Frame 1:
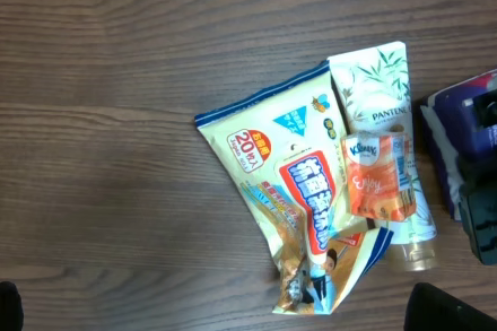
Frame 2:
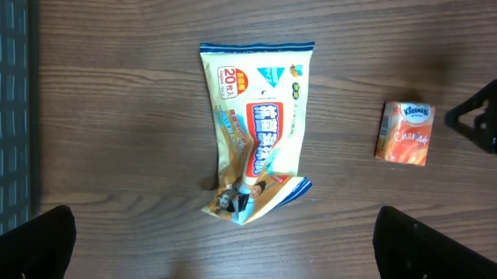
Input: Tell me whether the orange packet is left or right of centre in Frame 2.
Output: Right.
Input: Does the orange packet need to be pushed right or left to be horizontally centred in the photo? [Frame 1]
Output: Left.
